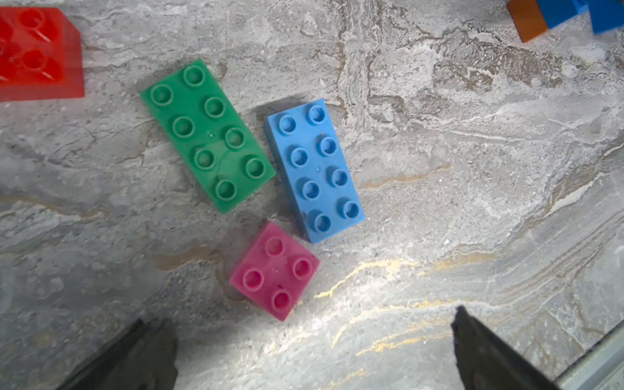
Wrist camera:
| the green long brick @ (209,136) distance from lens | 13.6 cm |
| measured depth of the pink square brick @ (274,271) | 14.3 cm |
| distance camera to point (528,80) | 21.3 cm |
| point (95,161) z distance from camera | 14.2 cm |
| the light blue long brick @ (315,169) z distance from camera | 15.0 cm |
